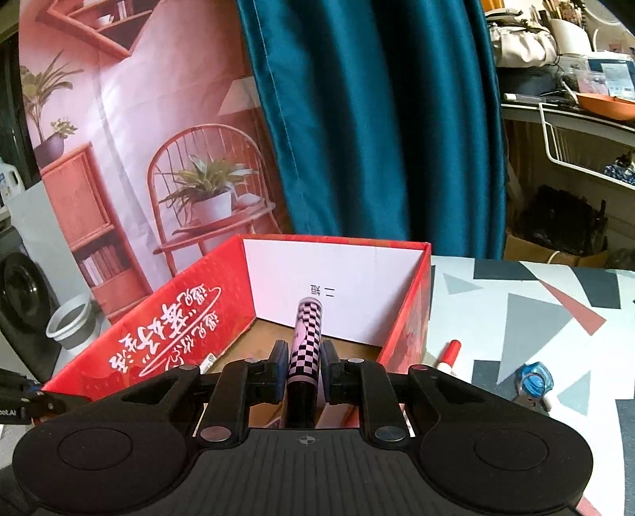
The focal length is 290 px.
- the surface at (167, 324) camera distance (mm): 284
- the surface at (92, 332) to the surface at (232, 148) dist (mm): 1297
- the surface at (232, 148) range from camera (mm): 944
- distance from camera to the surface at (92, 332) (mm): 1369
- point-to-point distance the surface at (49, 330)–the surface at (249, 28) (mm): 1855
